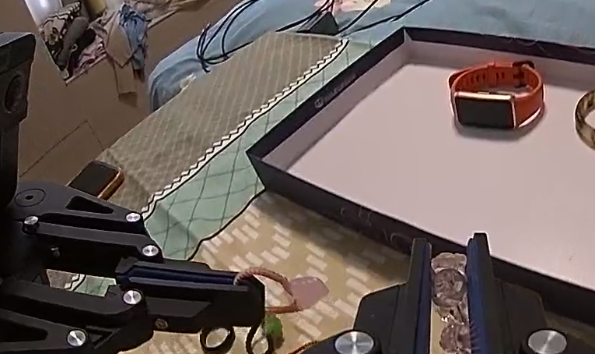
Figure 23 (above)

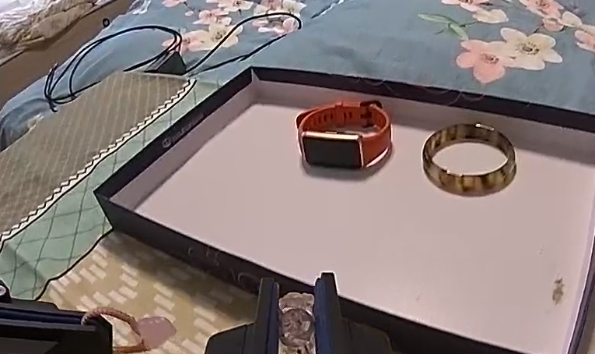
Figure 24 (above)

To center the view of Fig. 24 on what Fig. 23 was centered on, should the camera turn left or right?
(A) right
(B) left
B
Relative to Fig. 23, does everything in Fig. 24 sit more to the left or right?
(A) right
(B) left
B
